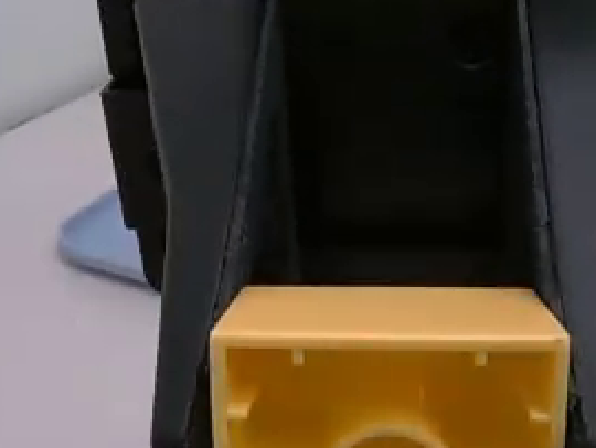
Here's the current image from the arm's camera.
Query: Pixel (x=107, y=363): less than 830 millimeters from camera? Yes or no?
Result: Yes
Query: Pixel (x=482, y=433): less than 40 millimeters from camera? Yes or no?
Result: No
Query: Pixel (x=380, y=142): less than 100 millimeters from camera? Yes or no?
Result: No
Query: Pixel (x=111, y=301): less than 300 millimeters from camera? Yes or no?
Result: No
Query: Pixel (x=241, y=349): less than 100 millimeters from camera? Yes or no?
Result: Yes
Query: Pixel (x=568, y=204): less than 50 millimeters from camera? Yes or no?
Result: No
